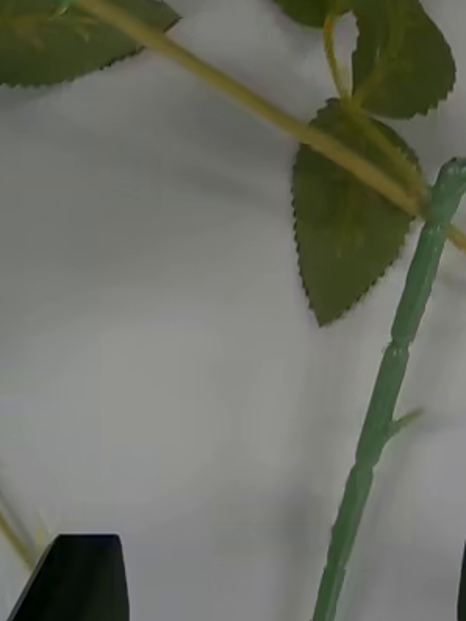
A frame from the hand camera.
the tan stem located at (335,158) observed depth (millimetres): 141
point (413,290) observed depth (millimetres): 151
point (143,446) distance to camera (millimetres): 187
